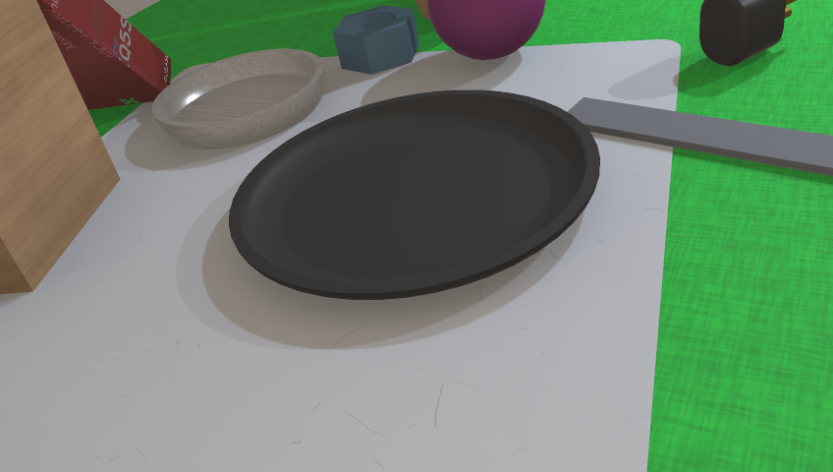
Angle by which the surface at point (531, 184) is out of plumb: 90 degrees
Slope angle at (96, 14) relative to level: 90 degrees
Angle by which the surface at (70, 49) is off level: 49 degrees
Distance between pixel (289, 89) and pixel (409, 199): 13.6cm
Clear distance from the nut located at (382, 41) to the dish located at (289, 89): 1.4cm
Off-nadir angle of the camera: 56 degrees
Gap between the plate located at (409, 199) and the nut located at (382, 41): 5.9cm
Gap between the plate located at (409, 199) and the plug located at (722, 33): 8.3cm
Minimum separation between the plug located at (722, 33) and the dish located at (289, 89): 17.3cm
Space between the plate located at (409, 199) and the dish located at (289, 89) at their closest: 2.6cm
